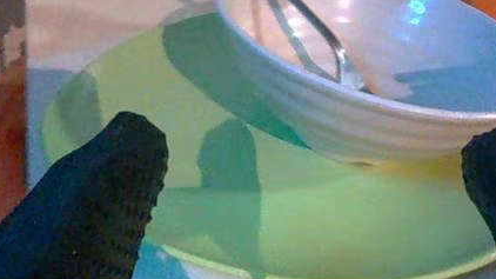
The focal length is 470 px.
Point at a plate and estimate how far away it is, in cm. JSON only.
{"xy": [255, 206], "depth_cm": 19.5}
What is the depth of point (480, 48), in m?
0.246
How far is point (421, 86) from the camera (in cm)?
25.4
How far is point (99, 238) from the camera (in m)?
0.071
